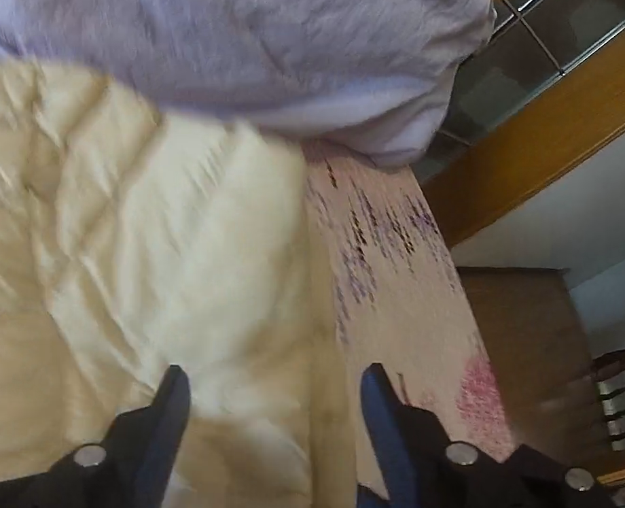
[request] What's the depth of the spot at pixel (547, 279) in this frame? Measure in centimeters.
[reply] 327.6 cm
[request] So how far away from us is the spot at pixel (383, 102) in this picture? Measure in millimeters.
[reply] 458 mm
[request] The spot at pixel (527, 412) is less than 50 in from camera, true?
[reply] no
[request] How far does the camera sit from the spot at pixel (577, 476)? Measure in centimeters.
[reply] 6.5 cm
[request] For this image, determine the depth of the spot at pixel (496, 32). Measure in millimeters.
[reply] 1021 mm
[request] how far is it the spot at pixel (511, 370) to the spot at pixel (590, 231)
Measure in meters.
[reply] 0.967 m
